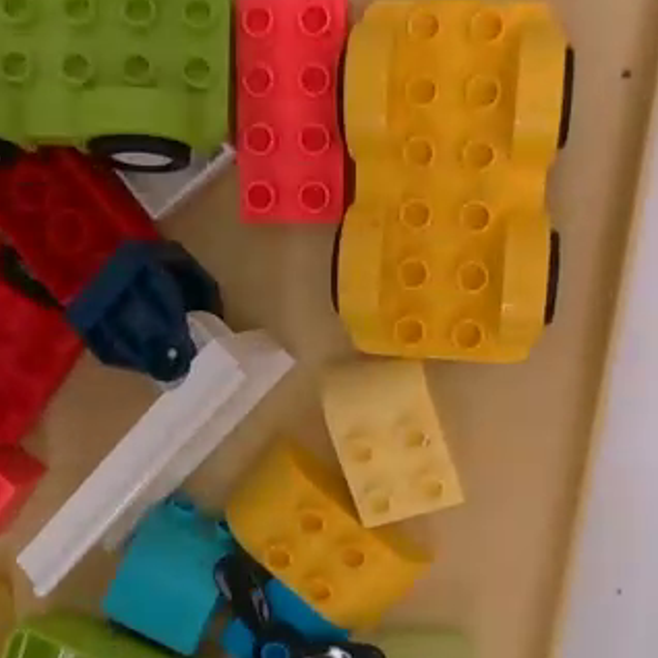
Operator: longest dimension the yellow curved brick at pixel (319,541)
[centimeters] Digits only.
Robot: 6
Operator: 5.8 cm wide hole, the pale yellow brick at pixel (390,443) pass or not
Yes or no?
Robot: yes
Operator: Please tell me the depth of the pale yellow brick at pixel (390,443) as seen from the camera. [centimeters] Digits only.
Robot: 24
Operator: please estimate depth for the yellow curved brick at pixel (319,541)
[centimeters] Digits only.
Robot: 25
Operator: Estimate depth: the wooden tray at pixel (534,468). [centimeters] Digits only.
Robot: 25
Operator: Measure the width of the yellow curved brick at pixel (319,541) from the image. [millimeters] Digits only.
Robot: 33
